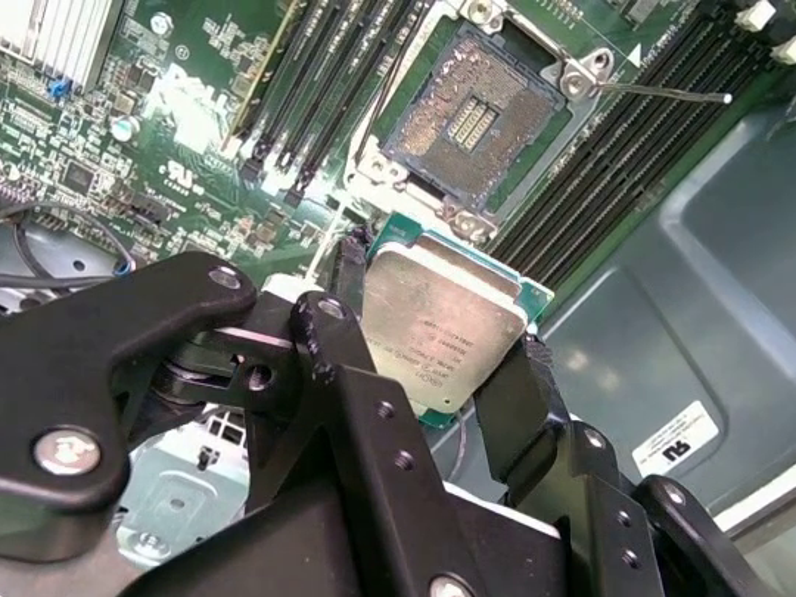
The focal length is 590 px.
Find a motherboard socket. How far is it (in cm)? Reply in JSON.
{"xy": [481, 111], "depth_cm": 23.5}
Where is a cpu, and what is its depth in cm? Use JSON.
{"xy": [440, 313], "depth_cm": 15.2}
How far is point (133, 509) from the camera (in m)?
0.261
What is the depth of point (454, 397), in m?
0.165
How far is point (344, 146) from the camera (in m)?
0.245
